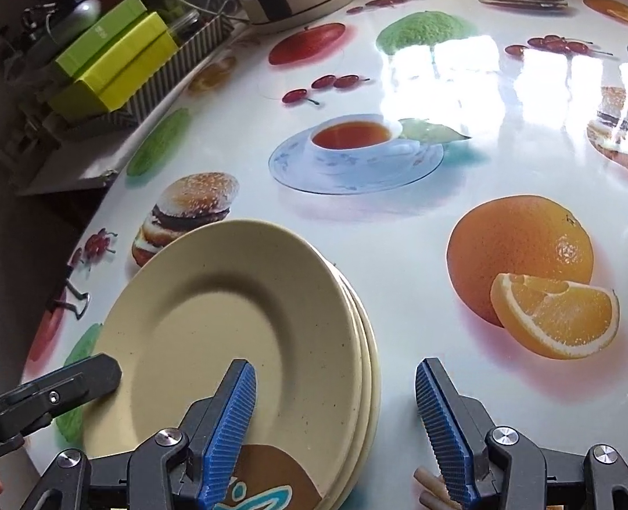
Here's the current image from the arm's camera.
Q: If I drew a straight line from pixel 118,314 to pixel 621,353, how long would it be? Measure in cm.
A: 23.2 cm
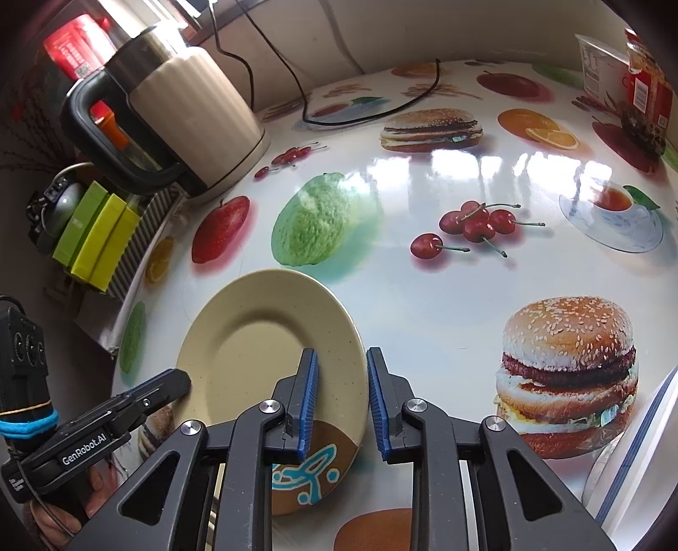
Q: If I drew a straight line from pixel 179,272 to pixel 468,160, how long would it be? Measure in cm.
A: 29.0 cm
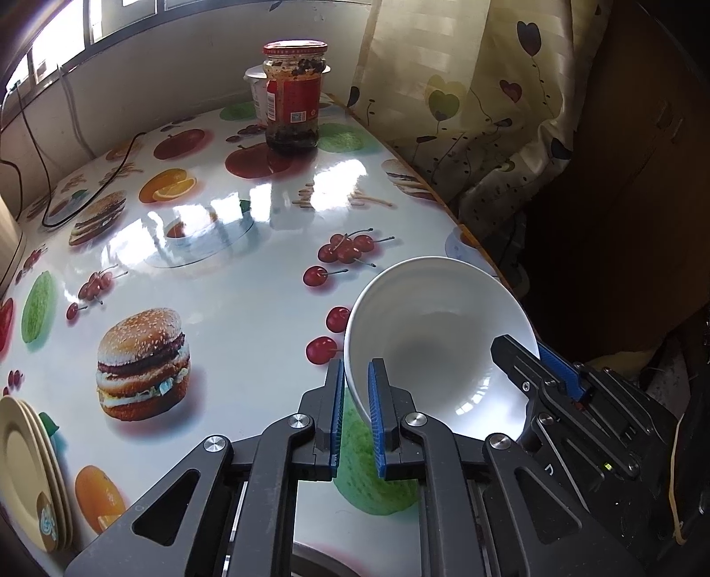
Q: If I drew a straight line from pixel 296,398 to pixel 263,504, how long would it be? Measure in cm.
A: 11.7 cm
